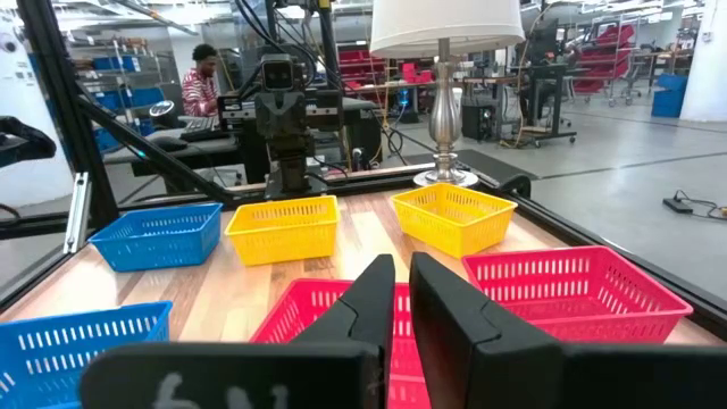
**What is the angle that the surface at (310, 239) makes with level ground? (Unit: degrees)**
86°

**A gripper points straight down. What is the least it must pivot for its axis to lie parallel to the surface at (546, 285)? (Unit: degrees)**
9°

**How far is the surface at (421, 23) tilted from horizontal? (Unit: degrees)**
67°

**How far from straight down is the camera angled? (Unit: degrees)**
68°

